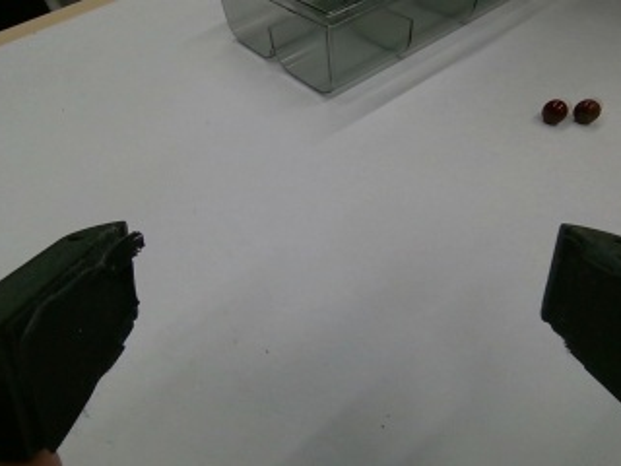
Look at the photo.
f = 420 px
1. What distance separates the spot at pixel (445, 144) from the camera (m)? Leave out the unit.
0.210
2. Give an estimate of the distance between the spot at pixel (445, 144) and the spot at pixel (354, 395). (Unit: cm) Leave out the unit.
13.2
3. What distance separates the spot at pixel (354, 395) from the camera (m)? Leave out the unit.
0.138
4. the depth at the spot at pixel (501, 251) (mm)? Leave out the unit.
167
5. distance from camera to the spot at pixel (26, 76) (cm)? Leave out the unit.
30.5
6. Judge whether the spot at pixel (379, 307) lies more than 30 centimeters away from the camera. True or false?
false
